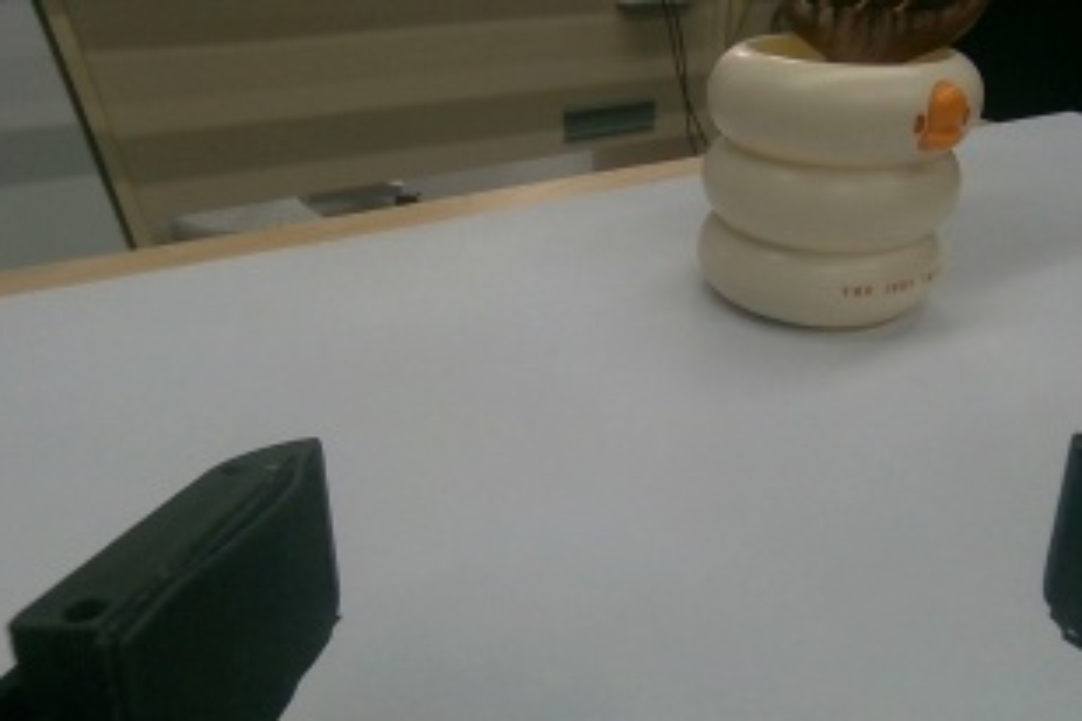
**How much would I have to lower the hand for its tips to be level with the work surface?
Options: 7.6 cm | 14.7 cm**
7.6 cm

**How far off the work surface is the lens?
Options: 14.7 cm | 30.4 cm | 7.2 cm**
14.7 cm

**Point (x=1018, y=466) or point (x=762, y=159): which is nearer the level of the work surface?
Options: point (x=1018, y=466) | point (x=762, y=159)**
point (x=1018, y=466)

